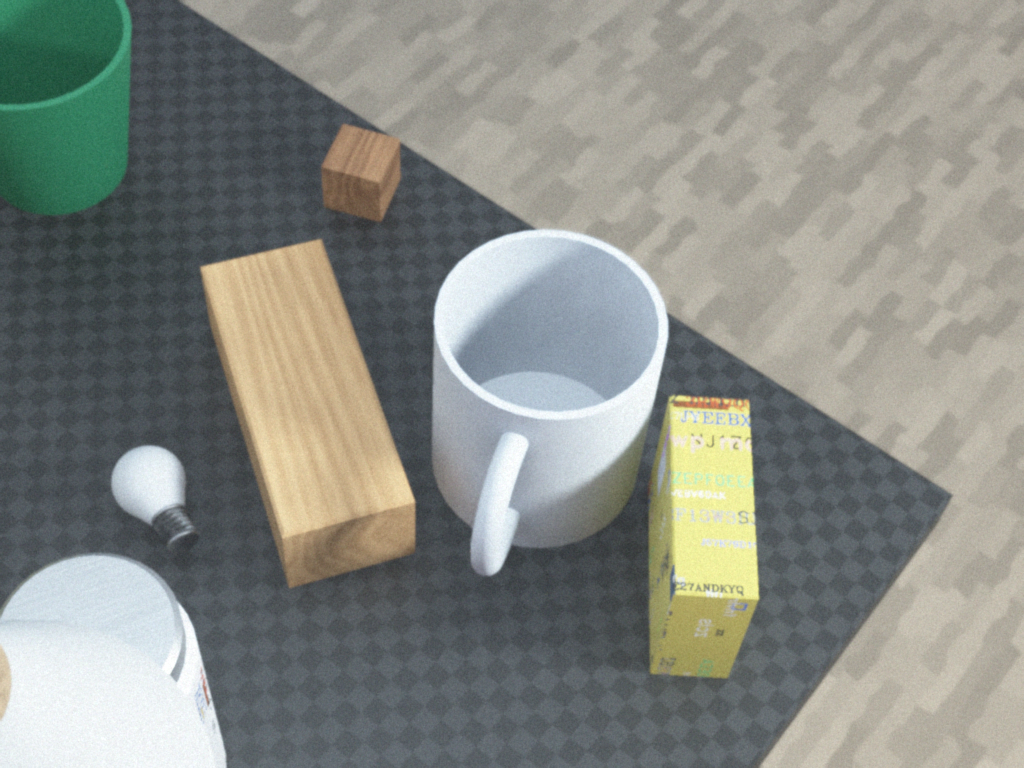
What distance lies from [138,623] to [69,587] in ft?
0.080

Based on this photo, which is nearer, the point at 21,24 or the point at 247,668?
the point at 247,668

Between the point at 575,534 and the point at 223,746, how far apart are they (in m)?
0.155

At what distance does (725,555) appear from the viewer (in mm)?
560

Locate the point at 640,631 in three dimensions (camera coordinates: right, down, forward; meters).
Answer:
(0.049, 0.093, 0.616)

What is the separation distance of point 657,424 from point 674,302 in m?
1.006

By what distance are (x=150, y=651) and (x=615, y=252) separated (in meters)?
0.227

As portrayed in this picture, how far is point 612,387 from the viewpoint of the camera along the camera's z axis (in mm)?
657

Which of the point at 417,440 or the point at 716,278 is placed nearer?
the point at 417,440

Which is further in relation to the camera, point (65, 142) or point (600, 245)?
point (65, 142)

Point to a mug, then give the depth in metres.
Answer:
[549,356], 0.665 metres

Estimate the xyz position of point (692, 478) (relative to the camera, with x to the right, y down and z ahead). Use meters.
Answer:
(0.064, 0.033, 0.576)

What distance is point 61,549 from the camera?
2.042ft

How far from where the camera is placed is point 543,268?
2.024 ft

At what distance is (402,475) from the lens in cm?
60.0

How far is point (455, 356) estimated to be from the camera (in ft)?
2.072

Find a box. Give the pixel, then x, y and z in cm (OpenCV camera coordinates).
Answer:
[701, 537], at (6.5, 5.3, 56.3)

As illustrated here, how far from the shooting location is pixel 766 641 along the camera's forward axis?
61.6cm

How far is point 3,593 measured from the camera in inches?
24.06
